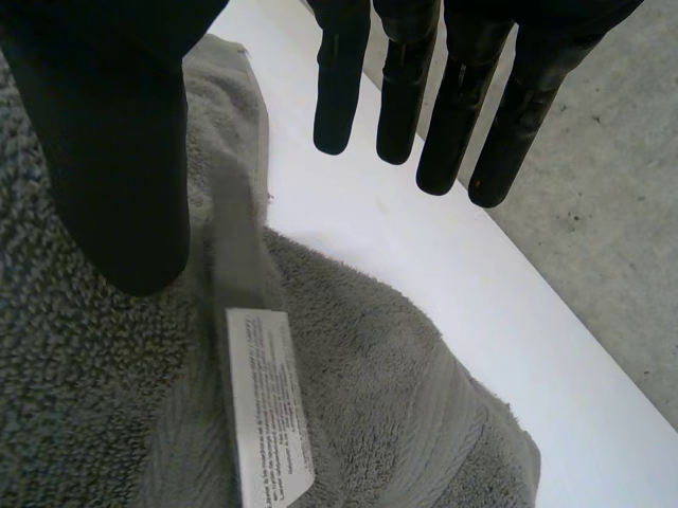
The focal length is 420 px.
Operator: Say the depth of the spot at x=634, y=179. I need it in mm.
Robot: Roughly 469 mm from the viewpoint.
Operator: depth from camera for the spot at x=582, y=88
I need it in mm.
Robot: 490 mm.
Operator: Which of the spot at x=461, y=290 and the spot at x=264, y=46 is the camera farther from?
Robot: The more distant is the spot at x=264, y=46.
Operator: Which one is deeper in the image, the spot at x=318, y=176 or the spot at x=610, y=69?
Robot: The spot at x=610, y=69 is the farther one.
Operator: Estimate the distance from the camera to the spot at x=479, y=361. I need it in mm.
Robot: 312 mm, roughly.
